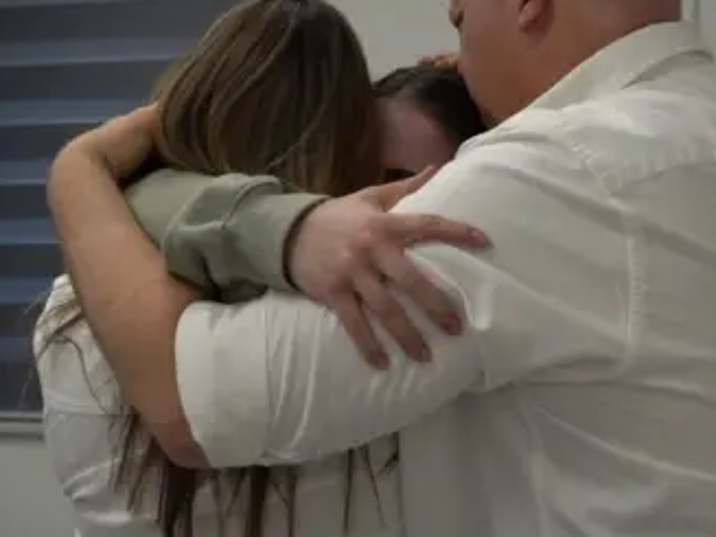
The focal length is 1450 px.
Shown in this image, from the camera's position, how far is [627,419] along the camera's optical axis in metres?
1.10

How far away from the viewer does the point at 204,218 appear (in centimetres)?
114

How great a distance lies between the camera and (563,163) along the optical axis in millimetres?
1070

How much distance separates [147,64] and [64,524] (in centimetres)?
102

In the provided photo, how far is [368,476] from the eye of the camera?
3.99 feet

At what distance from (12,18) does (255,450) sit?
2.34 metres

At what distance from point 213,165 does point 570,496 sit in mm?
432

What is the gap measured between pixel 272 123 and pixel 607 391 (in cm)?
39

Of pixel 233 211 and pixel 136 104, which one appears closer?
pixel 233 211

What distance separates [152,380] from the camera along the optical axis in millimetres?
1131

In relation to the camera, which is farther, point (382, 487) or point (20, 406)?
point (20, 406)

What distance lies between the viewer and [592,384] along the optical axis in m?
1.09

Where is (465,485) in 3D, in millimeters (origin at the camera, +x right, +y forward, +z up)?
(89, 1206, -179)

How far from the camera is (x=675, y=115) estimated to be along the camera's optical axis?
1127 mm

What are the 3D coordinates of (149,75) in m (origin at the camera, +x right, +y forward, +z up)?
(-0.44, 3.09, 0.41)

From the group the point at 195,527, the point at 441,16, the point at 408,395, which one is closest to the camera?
the point at 408,395

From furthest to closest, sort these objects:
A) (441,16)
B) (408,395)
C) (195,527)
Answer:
1. (441,16)
2. (195,527)
3. (408,395)

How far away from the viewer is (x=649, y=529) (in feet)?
3.64

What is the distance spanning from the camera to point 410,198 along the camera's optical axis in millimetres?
1090

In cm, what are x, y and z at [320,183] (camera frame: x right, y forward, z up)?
(-3, 129, 8)

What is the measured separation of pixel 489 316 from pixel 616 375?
0.12m

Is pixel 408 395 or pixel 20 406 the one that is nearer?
pixel 408 395

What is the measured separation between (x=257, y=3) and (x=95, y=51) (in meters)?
1.88
